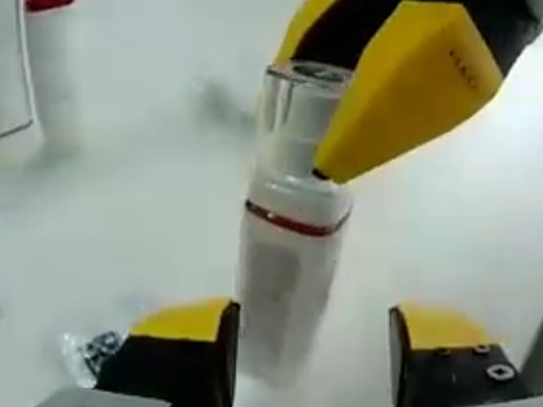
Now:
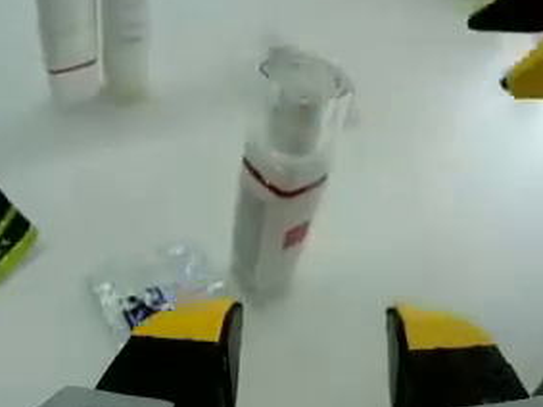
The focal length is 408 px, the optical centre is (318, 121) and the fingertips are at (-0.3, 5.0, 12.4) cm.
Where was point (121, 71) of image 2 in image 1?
[57, 129]
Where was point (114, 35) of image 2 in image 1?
[45, 95]
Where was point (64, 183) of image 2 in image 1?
[13, 244]
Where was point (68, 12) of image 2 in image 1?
out of view
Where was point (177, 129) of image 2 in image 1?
[116, 177]
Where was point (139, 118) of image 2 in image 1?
[77, 172]
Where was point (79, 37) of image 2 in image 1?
[13, 101]
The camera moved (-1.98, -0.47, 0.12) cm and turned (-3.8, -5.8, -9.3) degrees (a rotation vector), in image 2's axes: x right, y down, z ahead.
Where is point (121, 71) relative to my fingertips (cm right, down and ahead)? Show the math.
Match in image 1: (57, 129)
Lens distortion: too large to triangulate
Depth by eye ≈ 27.7 cm
Right of the camera ≈ -14.7 cm
Down from the camera ≈ -3.7 cm
From the fingertips = (right, down, depth) - fingertips = (-14.7, -3.7, 27.7) - (-0.3, 5.0, 12.4) = (-14.4, -8.7, 15.3) cm
If I closed now, would that point be between the fingertips? no
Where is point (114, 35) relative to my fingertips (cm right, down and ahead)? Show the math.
Match in image 1: (45, 95)
Lens distortion: too large to triangulate
Depth by eye ≈ 25.9 cm
Right of the camera ≈ -14.5 cm
Down from the camera ≈ -6.2 cm
From the fingertips = (right, down, depth) - fingertips = (-14.5, -6.2, 25.9) - (-0.3, 5.0, 12.4) = (-14.2, -11.2, 13.5) cm
If I closed now, would that point be between the fingertips? no
